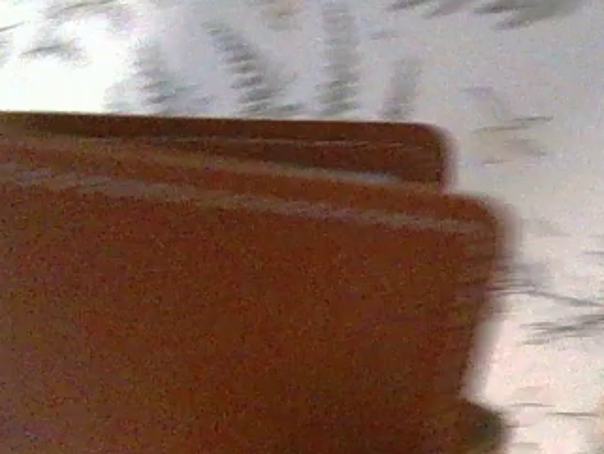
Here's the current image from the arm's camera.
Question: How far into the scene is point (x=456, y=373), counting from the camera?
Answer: 3.3in

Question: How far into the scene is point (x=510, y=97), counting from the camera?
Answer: 6.1in

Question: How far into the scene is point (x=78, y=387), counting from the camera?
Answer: 3.6in

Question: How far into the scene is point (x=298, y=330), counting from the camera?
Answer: 3.4in

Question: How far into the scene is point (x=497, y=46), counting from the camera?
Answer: 6.3in

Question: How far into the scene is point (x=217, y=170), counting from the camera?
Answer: 3.4in

